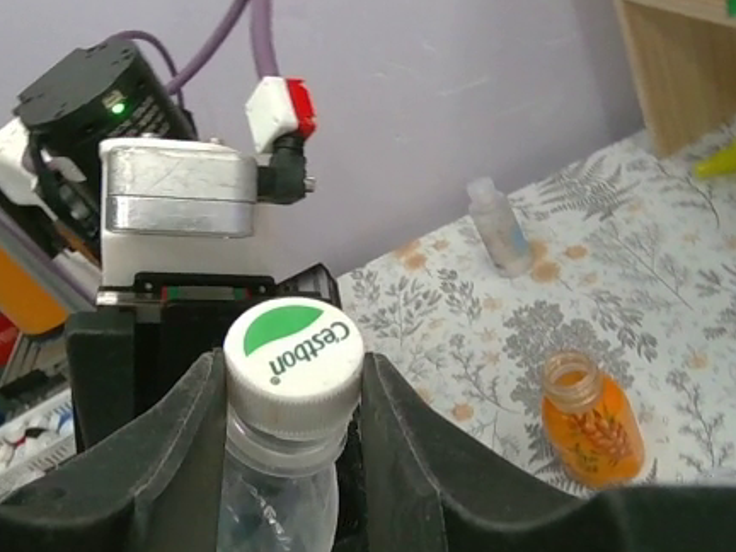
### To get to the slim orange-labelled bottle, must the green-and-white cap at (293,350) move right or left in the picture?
Right.

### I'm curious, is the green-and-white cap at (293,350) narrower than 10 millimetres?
No.

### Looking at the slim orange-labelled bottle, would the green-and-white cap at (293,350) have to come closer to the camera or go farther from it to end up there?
Farther.

